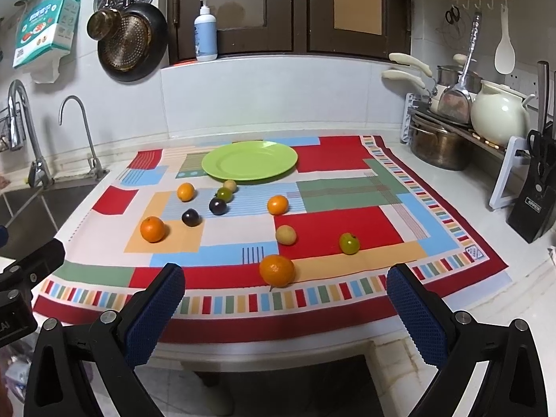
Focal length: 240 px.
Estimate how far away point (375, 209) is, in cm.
41.0
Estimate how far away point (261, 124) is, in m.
0.664
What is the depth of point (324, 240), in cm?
34.5
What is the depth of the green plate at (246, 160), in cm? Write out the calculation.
Physical span ≈ 21.9 cm
Opposite edges: (201, 163), (297, 158)
Apparent span = √((297 − 201)² + (163 − 158)²) = 96 px
Distance = focal length × physical span ÷ apparent span = 240 × 21.9 ÷ 96 = 54.8 cm
